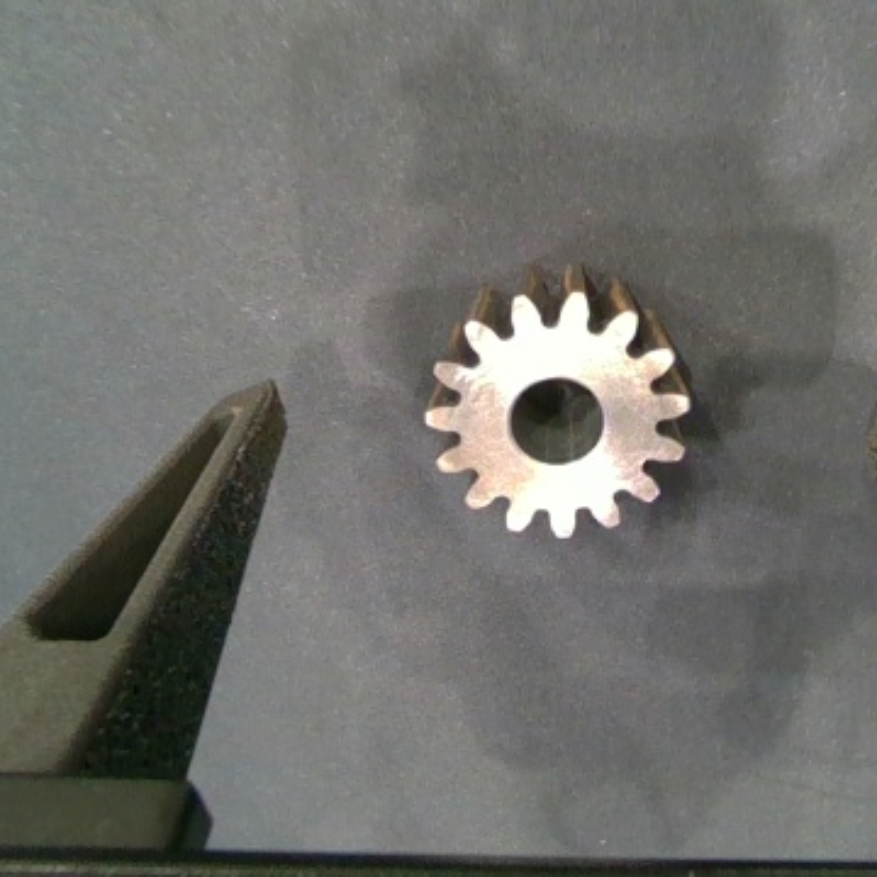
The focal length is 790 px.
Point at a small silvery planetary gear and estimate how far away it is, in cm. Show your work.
Position in the image: (561, 400)
Endpoints: (502, 495), (630, 296)
Size in pixels = sqrt((630 - 502)^2 + (495 - 296)^2) = 237 px
Actual size ≈ 3.9 cm
Depth = focal length * actual size / size in pixels = 790 * 3.9 / 237 = 13.0 cm
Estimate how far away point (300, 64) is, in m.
0.129
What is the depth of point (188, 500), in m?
0.096
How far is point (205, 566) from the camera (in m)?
0.095
